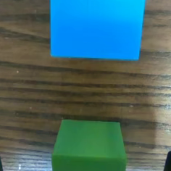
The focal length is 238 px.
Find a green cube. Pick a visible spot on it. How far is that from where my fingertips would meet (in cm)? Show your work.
Where the fingertips would meet: pixel (82, 162), depth ≈ 9.9 cm
Green cube: pixel (89, 163), depth ≈ 8.1 cm
Ahead = object depth - fingertip depth = 8.1 - 9.9 = -1.8 cm
Right of the fingertips ≈ 0.2 cm
Down from the fingertips ≈ -0.5 cm
Distance = √(ahead² + right² + down²) = √((-1.8)² + 0.2² + (-0.5)²) = 1.9 cm
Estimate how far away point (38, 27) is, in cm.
9.3
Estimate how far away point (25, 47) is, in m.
0.096
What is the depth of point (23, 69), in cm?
9.9
